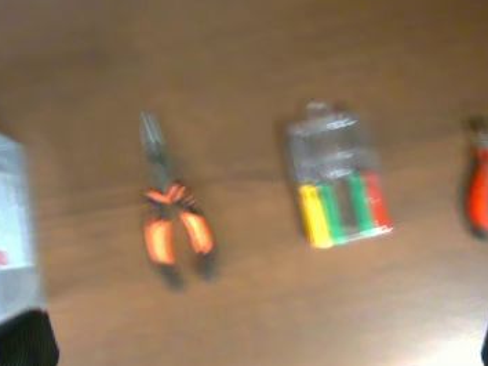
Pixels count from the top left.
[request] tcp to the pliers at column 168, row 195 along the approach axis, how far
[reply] 30 cm
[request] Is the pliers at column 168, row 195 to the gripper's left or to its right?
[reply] left
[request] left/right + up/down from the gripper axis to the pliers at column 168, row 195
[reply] 9 cm to the left / 13 cm down
